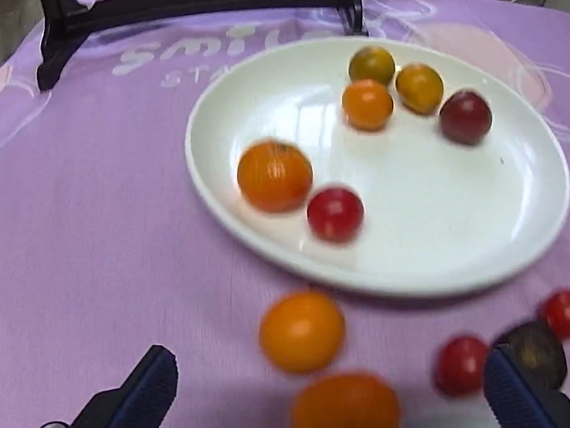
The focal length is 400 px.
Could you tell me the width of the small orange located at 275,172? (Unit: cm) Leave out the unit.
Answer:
4.2
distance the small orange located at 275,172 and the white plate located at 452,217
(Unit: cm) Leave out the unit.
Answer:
11.3
